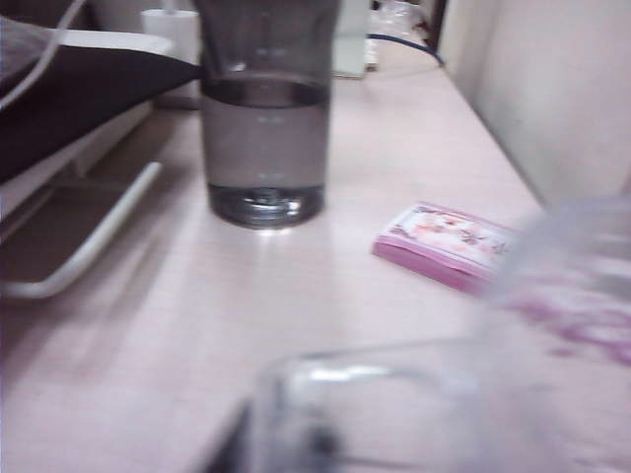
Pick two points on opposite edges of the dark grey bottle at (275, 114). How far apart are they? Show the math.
True span ≈ 6.5 cm
Opposite edges: (201, 114), (329, 114)
Span in the image = 329 − 201 = 128 px
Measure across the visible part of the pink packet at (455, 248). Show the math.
True span ≈ 5.5 cm
Opposite edges: (392, 223), (492, 263)
Span in the image = √((492 − 392)² + (263 − 223)²) = 108 px
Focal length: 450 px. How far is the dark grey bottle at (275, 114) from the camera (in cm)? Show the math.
Distance = focal length × true span / span in the image = 450 × 6.5 / 128 = 22.9 cm
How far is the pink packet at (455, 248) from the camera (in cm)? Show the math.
Distance = focal length × true span / span in the image = 450 × 5.5 / 108 = 22.9 cm
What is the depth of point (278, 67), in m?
0.204
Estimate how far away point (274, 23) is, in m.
0.193
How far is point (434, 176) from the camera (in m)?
0.309
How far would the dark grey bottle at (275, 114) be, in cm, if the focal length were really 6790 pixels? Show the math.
Distance = focal length × true span / span in the image = 6790 × 6.5 / 128 = 344.8 cm
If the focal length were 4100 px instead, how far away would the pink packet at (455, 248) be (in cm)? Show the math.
Distance = focal length × true span / span in the image = 4100 × 5.5 / 108 = 208.8 cm
